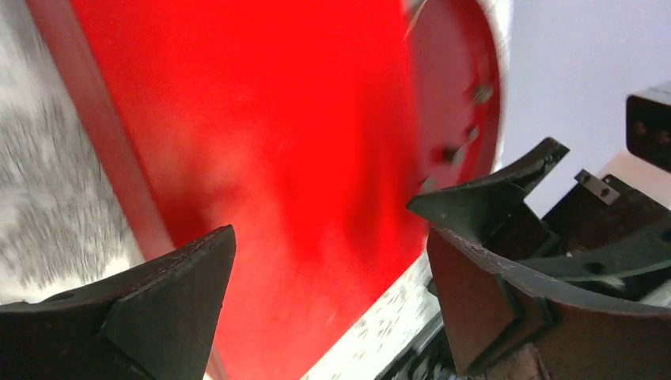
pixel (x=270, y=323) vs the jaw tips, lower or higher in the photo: lower
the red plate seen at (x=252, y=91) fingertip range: 8 centimetres
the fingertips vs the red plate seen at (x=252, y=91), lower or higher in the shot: lower
